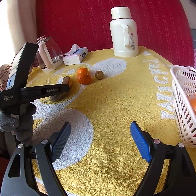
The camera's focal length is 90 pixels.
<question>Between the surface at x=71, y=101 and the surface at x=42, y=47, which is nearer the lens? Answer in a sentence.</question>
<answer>The surface at x=42, y=47 and the surface at x=71, y=101 differ in depth, and the closer of them is the surface at x=71, y=101.</answer>
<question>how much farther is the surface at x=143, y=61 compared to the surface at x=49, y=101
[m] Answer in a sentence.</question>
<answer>From the camera, the surface at x=143, y=61 is more distant than the surface at x=49, y=101 by 0.071 m.</answer>
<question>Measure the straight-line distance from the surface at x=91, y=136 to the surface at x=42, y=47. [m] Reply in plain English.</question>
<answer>Straight-line distance, the surface at x=91, y=136 to the surface at x=42, y=47: 0.410 m.</answer>
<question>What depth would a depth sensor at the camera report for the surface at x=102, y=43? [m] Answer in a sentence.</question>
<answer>Relative to the camera, the surface at x=102, y=43 sits at a depth of 0.725 m.</answer>
